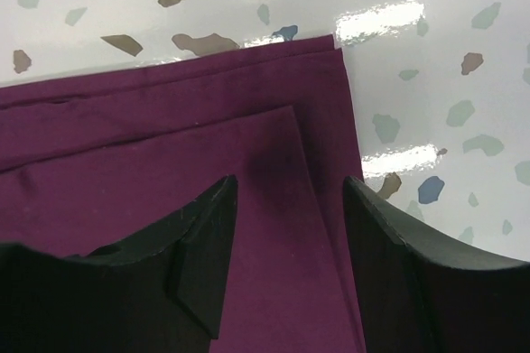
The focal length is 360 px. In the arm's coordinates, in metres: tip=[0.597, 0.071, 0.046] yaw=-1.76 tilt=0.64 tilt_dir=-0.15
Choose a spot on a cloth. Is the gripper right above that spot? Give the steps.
Cloth: pixel (103, 153)
Going straight down, the gripper lands at: (291, 166)
Error right in the image ≈ -0.093 m
Error up in the image ≈ 0.006 m
Image right, in the arm's axes = (cos(yaw), sin(yaw)) = (cos(-1.76), sin(-1.76)) = (-0.188, -0.982)
Image up, in the arm's axes = (-sin(yaw), cos(yaw)) = (0.982, -0.188)
Move = error right × image right + error up × image up = -0.093 × (-0.188, -0.982) + 0.006 × (0.982, -0.188) = (0.023, 0.090) m
Goal = tip + move = (0.597, 0.071) + (0.023, 0.090) = (0.620, 0.161) m
Length of the move = √(0.023² + 0.090²) = 0.093 m
Lined up (within 0.02 m)? 0.093 ≥ 0.02, so no
